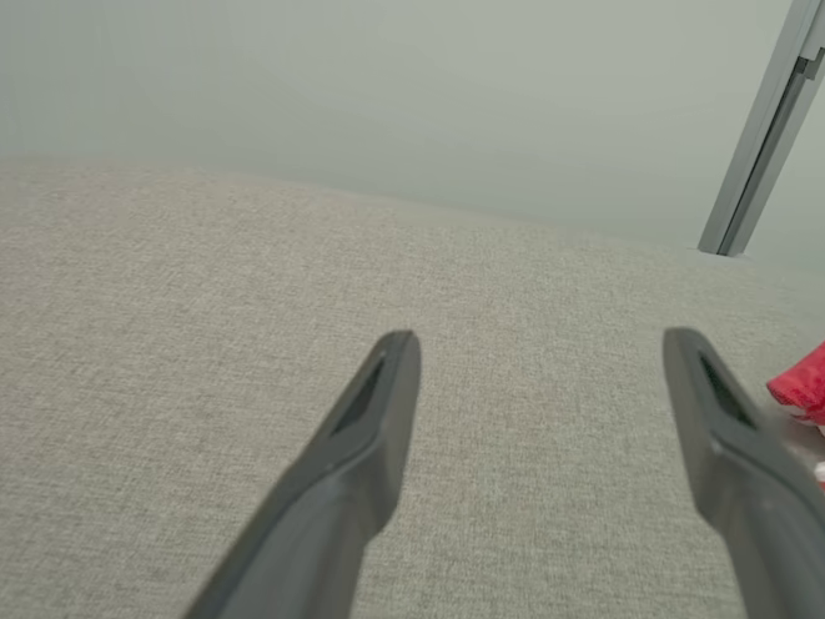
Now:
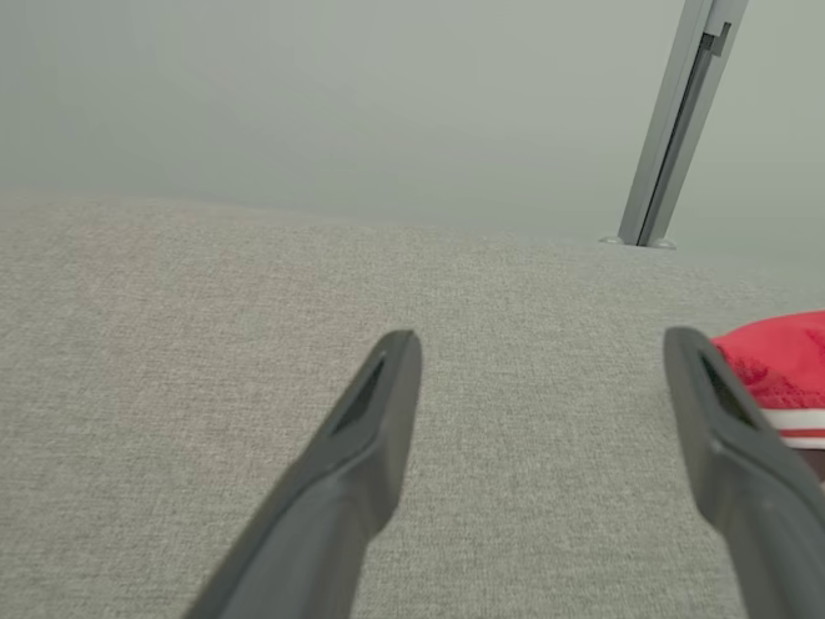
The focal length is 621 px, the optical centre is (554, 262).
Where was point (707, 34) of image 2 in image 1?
[802, 58]
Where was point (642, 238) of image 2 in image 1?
[722, 249]
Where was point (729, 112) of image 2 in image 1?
[819, 133]
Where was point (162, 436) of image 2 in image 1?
[336, 374]
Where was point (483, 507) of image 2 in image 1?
[602, 459]
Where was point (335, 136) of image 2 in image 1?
[442, 135]
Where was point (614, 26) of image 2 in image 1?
[712, 44]
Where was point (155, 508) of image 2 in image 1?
hidden
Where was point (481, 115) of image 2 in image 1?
[578, 123]
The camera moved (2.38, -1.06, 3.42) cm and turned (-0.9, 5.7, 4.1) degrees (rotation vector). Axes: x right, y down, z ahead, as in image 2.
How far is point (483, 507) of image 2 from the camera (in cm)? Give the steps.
Match in image 1: (602, 459)
Lens distortion: small
Without the rotation = (602, 459) rotated by (0.9, -5.7, -4.1) degrees = (554, 446)
Parallax in x = 554 − 483 = 71 px
Pixels from centre = 554 − 554 = 0 px
Depth = (focal length × move right − pixels from centre × move ahead) ÷ parallax = (621 × 2.38 − 0 × 3.42) ÷ 71 = (1477.98 − 0) ÷ 71 = 1477.98 ÷ 71 = 20.8 cm
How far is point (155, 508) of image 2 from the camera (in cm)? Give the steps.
Match in image 1: hidden, so can't triangulate
Depth by eye ≈ 18.5 cm
